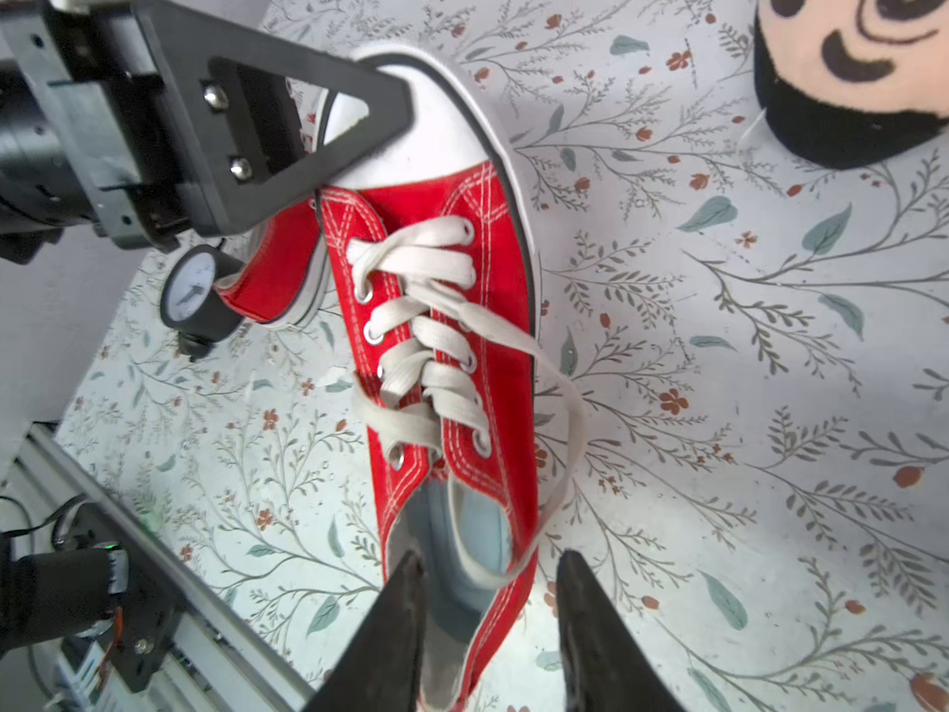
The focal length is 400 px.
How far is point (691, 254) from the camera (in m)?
0.251
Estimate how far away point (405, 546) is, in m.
0.163
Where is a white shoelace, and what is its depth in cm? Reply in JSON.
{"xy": [411, 253], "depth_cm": 14.6}
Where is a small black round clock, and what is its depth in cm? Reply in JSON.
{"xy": [194, 310], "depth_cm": 38.0}
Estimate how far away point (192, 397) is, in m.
0.409
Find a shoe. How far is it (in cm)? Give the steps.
Position in the image: (423, 216)
Endpoints: (396, 43), (510, 627)
Size in pixels = sqrt((510 - 396)^2 + (627 - 43)^2) = 595 px
Actual size ≈ 21.7 cm
Depth = focal length * actual size / size in pixels = 400 * 21.7 / 595 = 14.6 cm
